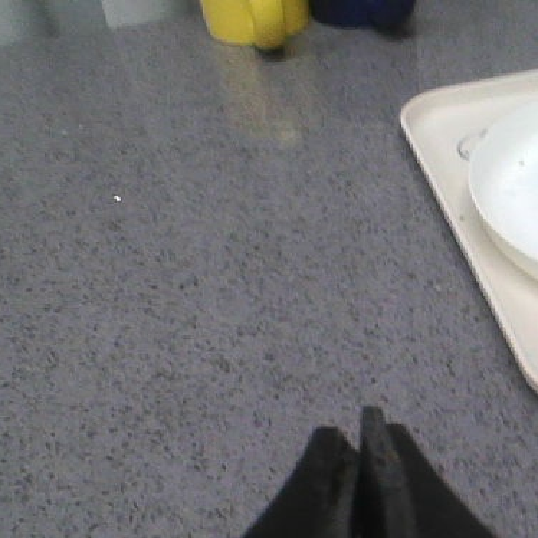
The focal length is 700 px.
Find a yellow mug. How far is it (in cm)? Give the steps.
Location: (238, 25)
Edges: (207, 25), (305, 25)
Size in pixels = 305 - 207 = 98 px
Actual size ≈ 7.9 cm
Distance from the camera = focal length · actual size / size in pixels = 700 · 7.9 / 98 = 56.4 cm
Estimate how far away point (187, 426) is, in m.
0.282
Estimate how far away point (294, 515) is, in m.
0.088
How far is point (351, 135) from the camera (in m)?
0.446
